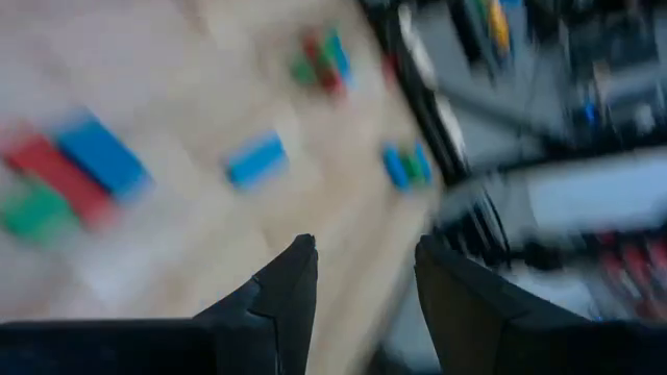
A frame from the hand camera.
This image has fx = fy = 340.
- viewer distance to the red block at (33, 156) (mm): 223
- the red block at (33, 156) alignment move from the gripper axis (mm; use signs: + is right and up): (-213, 0)
- distance, fingertips to the blue block at (89, 145) (mm): 231
- L/R of the green block at (35, 211) w.r.t. gripper: left
- lens-to-green block at (35, 211) distance (mm): 210
